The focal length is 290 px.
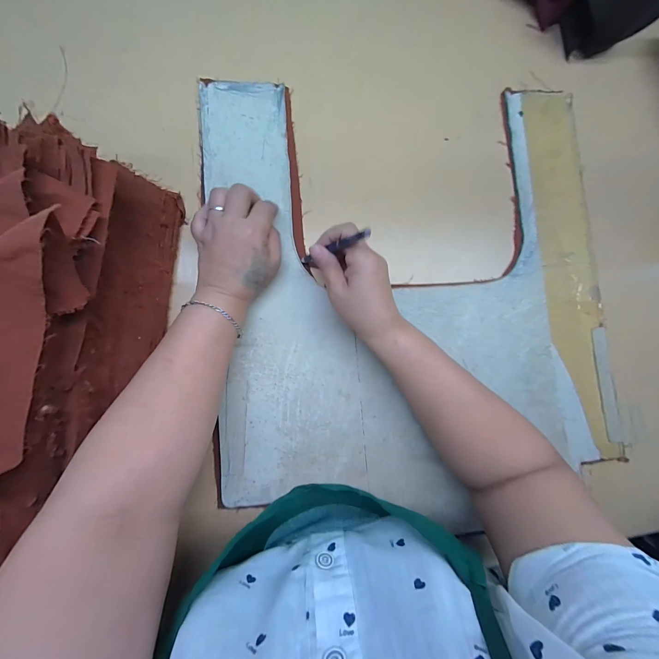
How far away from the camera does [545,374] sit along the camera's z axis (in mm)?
344

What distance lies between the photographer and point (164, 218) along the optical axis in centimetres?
29.1

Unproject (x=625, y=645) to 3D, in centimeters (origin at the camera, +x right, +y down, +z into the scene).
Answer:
(13.6, 14.5, 13.2)

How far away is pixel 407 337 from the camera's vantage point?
0.27 metres

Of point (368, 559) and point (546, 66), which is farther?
point (546, 66)

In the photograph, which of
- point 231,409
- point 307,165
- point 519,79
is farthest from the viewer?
point 519,79

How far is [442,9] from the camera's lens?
402mm

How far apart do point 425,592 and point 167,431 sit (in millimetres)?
194

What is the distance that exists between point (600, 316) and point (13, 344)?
57.0 centimetres

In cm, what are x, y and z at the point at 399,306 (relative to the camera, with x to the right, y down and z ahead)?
(8.0, -2.6, 33.2)

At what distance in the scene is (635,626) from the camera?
5.40 inches

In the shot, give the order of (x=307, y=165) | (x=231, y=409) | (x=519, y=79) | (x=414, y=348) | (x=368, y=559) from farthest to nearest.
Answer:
(x=519, y=79) → (x=307, y=165) → (x=231, y=409) → (x=414, y=348) → (x=368, y=559)

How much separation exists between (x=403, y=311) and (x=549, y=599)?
244mm

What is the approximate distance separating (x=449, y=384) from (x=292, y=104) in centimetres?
35.8

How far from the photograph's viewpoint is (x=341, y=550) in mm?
214

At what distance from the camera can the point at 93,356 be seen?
24.2cm

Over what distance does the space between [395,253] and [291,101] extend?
0.22 metres

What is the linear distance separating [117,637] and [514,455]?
286mm

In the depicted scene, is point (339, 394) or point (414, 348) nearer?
point (414, 348)

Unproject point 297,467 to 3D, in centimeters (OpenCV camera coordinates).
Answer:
(-3.4, 14.6, 30.7)

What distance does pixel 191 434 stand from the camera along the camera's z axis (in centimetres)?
22.3

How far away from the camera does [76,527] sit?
16.3cm
